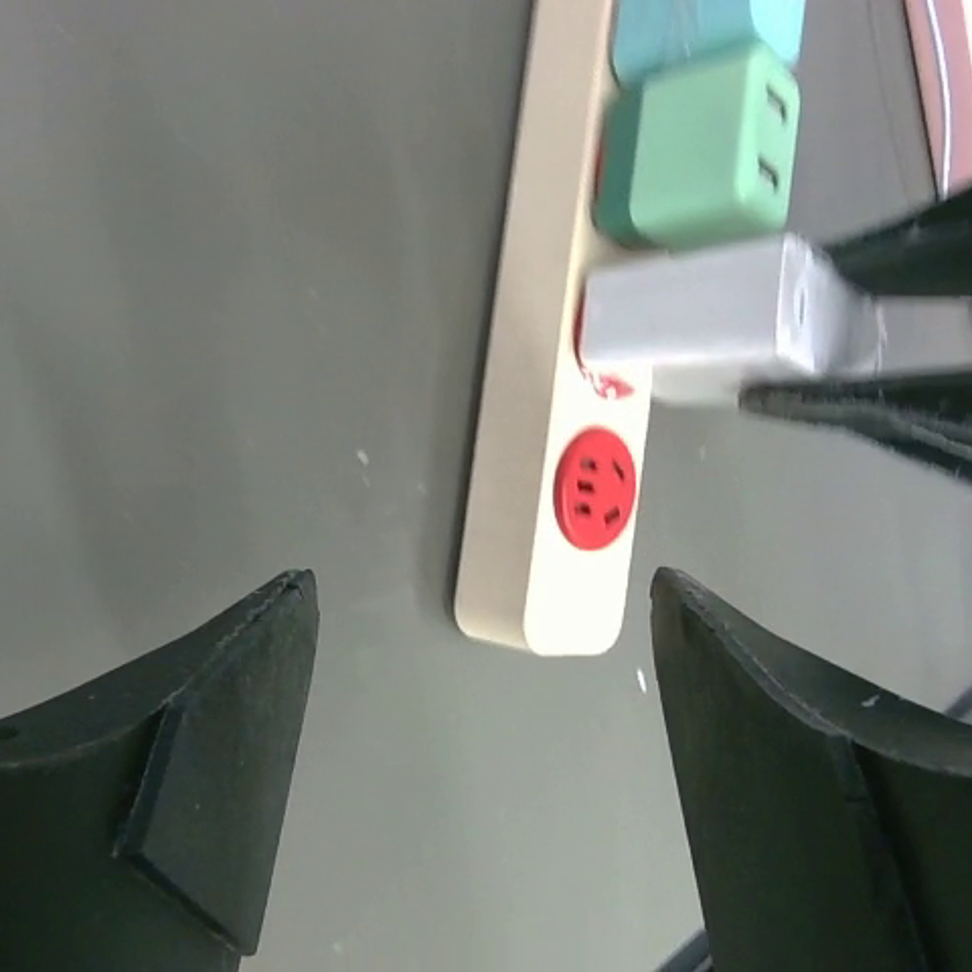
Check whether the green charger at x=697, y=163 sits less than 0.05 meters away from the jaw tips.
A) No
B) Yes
A
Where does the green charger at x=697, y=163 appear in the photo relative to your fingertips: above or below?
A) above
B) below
A
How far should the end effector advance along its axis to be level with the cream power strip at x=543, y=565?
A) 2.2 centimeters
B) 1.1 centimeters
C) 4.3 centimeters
C
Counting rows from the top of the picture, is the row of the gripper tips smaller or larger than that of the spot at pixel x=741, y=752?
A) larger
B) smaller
B
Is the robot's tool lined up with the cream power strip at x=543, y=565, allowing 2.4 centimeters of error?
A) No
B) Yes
A
